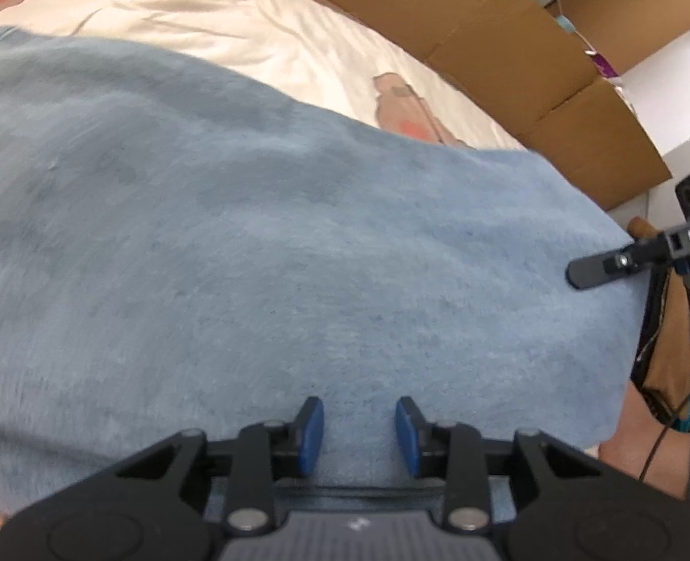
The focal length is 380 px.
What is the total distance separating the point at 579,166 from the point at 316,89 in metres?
0.51

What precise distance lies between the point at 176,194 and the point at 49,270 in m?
0.06

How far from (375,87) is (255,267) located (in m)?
0.28

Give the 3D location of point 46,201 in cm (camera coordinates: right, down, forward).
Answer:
(-12.5, -3.6, 11.7)

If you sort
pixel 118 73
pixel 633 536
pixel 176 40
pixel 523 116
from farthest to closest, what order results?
pixel 523 116, pixel 176 40, pixel 118 73, pixel 633 536

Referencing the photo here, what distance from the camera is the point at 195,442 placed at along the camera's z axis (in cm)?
7.9

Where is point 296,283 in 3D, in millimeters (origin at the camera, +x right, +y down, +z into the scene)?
(-21, 1, 158)

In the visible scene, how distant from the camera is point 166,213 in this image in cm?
14.3

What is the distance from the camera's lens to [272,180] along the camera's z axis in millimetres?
174

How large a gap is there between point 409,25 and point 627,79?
18.72 inches

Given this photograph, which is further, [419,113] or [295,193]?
[419,113]

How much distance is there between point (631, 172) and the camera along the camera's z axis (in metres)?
0.51

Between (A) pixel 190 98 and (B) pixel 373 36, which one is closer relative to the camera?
(A) pixel 190 98

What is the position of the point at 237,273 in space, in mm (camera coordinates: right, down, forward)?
(-44, -3, 149)

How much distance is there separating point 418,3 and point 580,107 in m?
0.30

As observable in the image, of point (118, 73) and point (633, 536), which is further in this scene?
point (118, 73)

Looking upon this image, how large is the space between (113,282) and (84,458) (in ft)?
0.22

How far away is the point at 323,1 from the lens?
45.1cm

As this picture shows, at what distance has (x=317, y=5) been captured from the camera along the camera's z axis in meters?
0.38

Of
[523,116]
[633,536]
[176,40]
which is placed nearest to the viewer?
[633,536]

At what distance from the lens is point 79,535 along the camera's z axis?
0.128 feet

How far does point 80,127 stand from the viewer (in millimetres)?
134

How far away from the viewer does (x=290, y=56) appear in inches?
11.85
